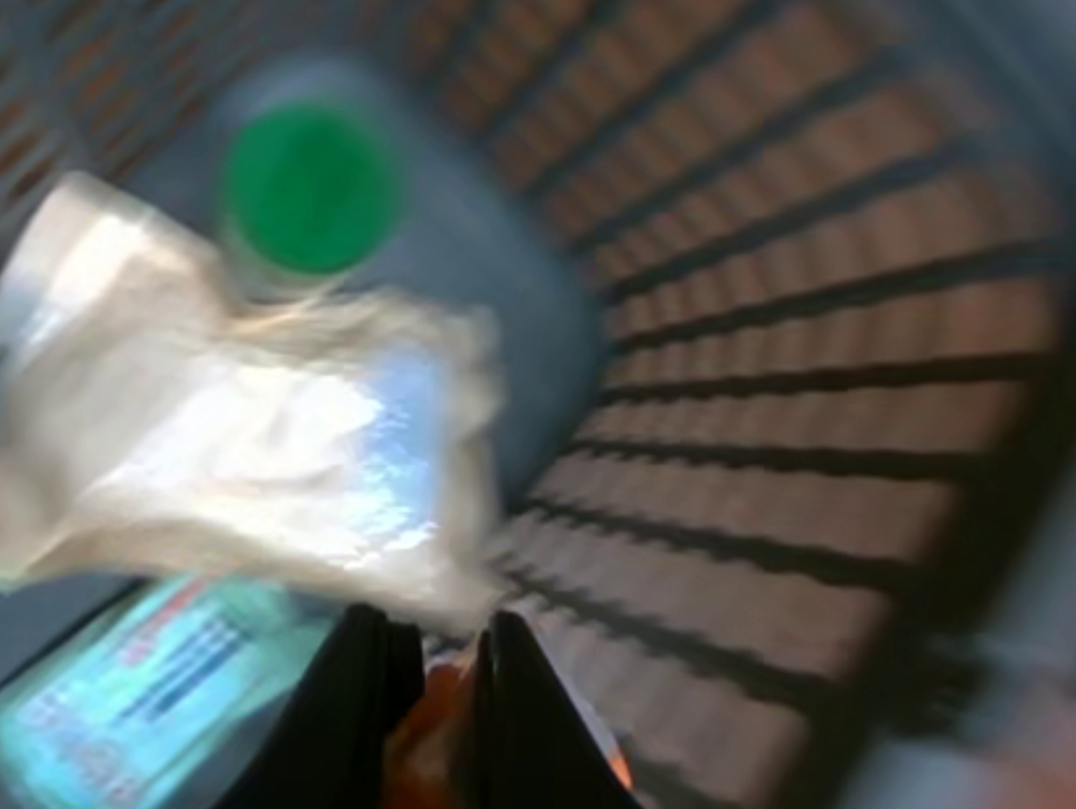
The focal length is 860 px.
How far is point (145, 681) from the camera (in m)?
0.337
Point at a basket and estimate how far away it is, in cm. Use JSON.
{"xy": [746, 90], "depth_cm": 29.5}
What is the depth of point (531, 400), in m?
0.414
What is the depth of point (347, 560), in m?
0.346
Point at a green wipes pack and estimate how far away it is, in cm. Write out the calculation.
Location: (108, 721)
Edges: (104, 621), (209, 755)
Size in pixels = sqrt((209 - 104)^2 + (755 - 621)^2) = 170 px
Real size ≈ 6.8 cm
Depth = focal length * real size / size in pixels = 860 * 6.8 / 170 = 34.4 cm
